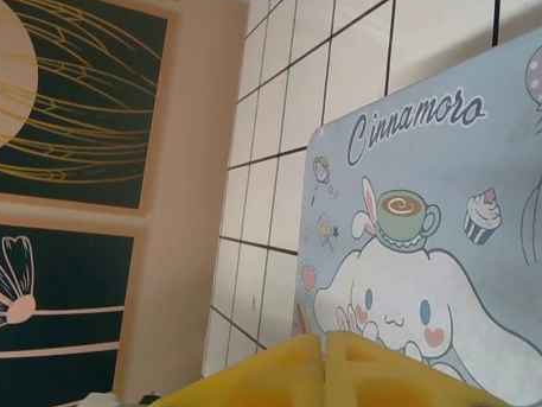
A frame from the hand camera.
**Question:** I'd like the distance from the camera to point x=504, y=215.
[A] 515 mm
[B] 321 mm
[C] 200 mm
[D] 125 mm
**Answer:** [D]

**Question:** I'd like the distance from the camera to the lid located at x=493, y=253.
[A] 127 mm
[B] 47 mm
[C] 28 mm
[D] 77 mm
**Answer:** [A]

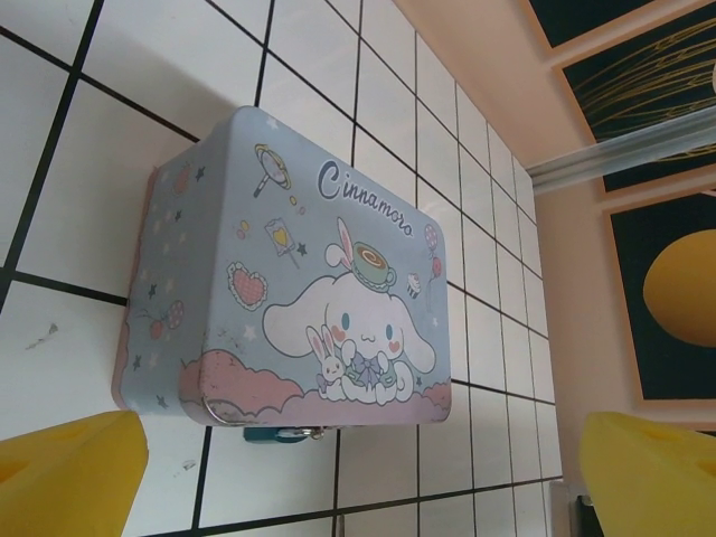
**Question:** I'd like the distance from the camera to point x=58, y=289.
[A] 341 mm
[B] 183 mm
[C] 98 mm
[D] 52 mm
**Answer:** [B]

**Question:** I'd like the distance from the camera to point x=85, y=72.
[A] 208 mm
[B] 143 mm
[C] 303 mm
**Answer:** [A]

